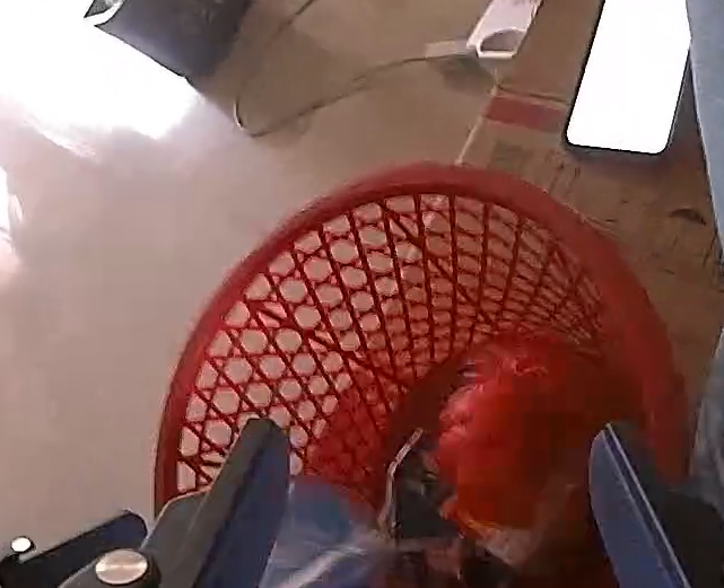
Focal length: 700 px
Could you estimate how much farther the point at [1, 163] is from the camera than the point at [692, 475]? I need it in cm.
~217 cm
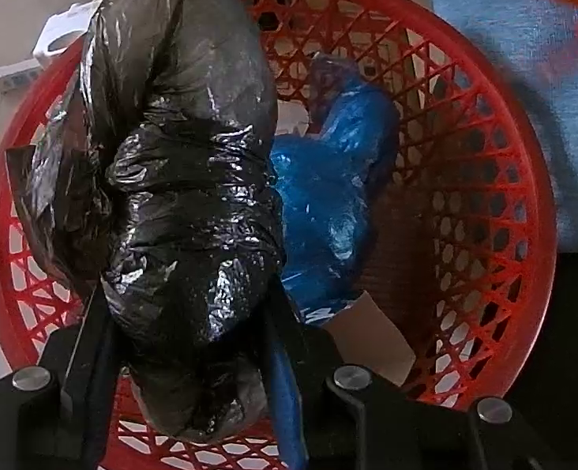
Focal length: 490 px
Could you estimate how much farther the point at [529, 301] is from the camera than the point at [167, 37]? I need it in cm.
~6 cm
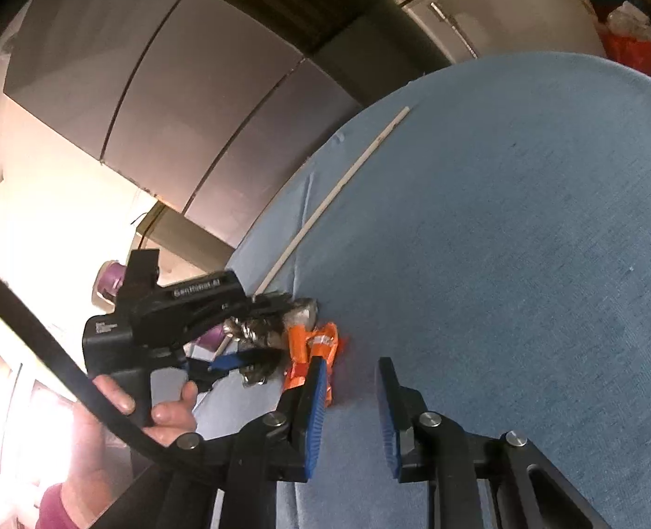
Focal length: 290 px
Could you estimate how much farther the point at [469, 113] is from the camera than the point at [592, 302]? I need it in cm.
~15 cm
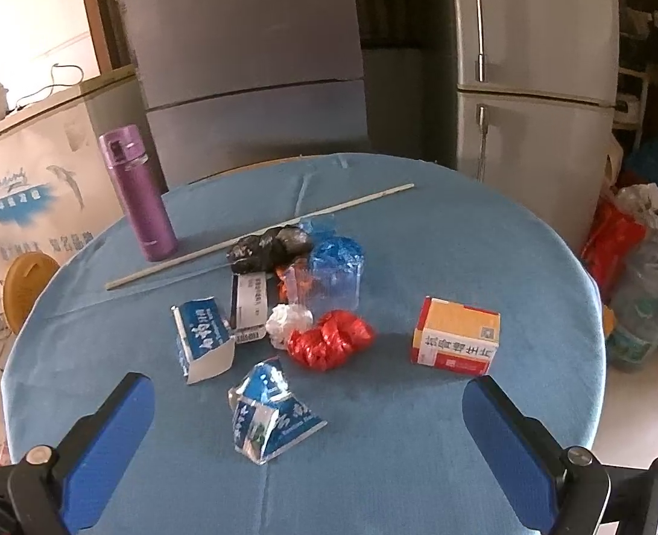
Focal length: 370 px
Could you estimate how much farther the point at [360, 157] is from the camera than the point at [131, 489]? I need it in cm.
~54 cm
